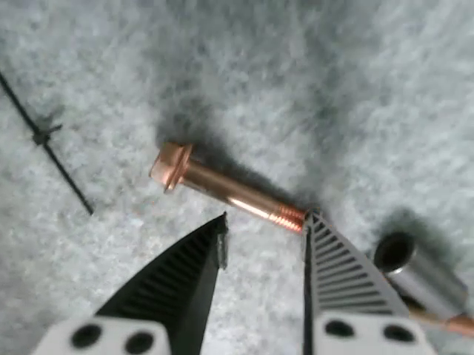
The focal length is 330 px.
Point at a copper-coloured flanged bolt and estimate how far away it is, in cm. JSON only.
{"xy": [223, 188], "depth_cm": 11.7}
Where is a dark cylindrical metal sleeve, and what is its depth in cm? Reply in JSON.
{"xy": [418, 274], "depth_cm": 11.5}
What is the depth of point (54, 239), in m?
0.143
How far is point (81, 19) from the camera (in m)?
0.100
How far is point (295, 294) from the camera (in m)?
0.142
